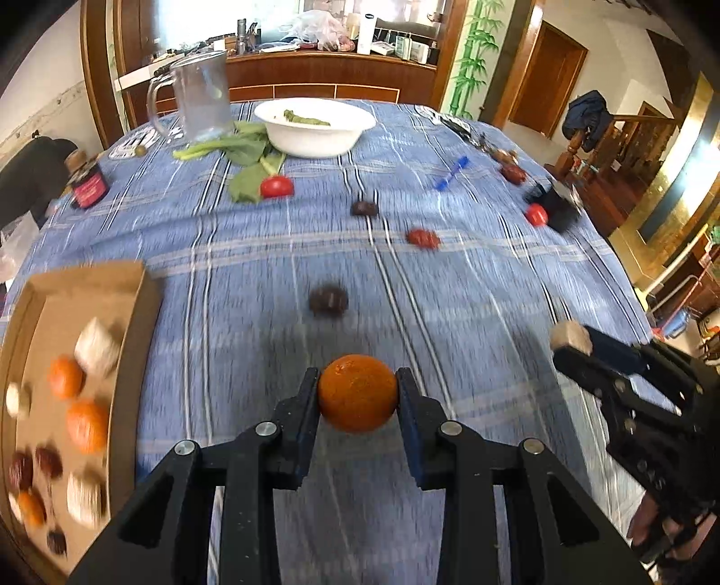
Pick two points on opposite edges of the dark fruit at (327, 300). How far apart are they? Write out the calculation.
Real size ~ 2.7 cm
Opposite edges: (308, 300), (348, 300)
Apparent size = 348 - 308 = 40 px
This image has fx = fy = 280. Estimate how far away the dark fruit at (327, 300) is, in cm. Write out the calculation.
Distance from the camera = focal length * real size / apparent size = 280 * 2.7 / 40 = 18.9 cm
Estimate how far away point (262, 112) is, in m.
0.258
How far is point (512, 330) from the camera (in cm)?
20.3
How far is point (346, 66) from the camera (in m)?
0.609
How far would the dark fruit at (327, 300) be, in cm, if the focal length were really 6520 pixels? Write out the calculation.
Distance from the camera = focal length * real size / apparent size = 6520 * 2.7 / 40 = 440.1 cm
